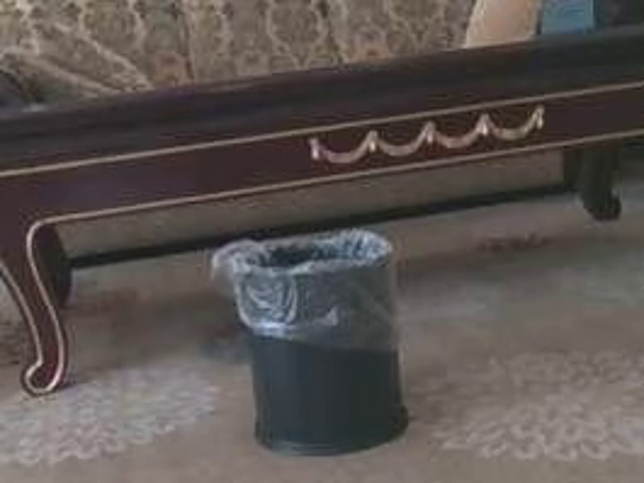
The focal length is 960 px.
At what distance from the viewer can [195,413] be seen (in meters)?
1.53

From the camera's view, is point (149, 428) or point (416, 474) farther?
point (149, 428)

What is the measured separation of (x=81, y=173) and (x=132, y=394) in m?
0.40

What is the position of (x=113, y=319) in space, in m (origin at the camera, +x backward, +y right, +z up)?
(-2.210, -0.492, -0.184)

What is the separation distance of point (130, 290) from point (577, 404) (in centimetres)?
143.2

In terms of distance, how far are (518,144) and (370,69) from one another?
341mm

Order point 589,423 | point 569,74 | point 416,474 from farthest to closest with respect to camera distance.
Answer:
point 569,74
point 589,423
point 416,474

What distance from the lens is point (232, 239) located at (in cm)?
287.7

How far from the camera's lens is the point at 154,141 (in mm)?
1693

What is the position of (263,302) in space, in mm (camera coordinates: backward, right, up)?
(-1293, -80, -84)

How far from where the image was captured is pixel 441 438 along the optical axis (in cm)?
133.2

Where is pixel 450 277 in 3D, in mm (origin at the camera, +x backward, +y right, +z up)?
(-2258, 294, -88)

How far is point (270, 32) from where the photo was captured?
351.7cm

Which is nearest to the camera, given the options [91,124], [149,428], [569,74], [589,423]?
[589,423]

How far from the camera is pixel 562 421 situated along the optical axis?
1.35 meters

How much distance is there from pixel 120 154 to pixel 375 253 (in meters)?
0.56

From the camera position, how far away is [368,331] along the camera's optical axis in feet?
4.25

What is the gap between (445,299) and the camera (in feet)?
6.77

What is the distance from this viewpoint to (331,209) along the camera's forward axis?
3.04m

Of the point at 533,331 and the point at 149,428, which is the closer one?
the point at 149,428

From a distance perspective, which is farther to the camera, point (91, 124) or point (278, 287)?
point (91, 124)

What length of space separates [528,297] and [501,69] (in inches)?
18.98

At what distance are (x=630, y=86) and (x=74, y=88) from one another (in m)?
1.63
